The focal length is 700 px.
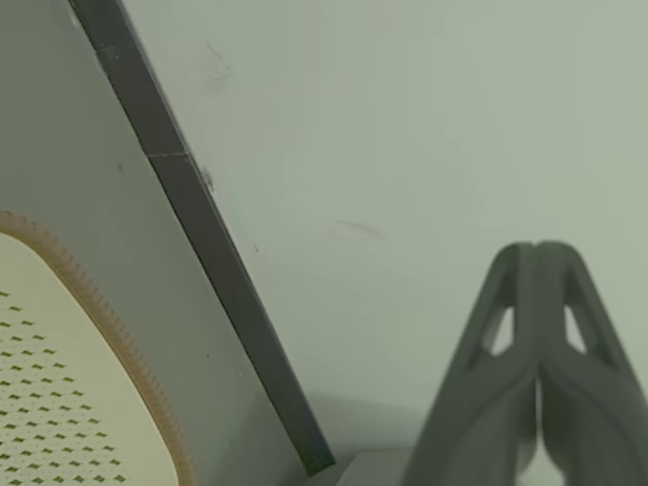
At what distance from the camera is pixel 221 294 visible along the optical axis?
81.1 cm

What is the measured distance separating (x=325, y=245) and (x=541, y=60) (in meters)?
0.30

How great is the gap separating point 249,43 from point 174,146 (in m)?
0.14

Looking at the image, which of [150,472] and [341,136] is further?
[341,136]

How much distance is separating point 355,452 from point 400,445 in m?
0.07

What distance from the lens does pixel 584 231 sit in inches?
23.27

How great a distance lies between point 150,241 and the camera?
0.72 meters

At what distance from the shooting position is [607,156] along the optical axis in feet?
1.77

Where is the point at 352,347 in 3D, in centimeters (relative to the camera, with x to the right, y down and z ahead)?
(3.3, 11.3, 79.9)

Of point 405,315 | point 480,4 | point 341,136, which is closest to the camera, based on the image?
point 480,4

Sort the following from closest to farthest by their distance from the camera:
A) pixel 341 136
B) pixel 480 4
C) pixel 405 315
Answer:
pixel 480 4, pixel 341 136, pixel 405 315

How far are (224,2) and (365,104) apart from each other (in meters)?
0.14

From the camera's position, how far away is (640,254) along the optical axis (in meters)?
0.58

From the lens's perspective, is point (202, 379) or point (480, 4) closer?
point (480, 4)

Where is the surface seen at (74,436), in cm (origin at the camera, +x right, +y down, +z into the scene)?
(-15.6, 12.5, 53.5)

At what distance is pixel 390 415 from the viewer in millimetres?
846

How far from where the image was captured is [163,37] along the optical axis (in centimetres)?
64.6

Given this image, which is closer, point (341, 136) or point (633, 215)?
point (633, 215)

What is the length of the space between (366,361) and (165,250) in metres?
0.24

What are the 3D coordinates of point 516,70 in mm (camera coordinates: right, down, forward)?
(147, -136, 529)

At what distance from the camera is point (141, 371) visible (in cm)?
48.6

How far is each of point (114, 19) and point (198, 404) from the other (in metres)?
0.38

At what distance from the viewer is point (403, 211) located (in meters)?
0.66
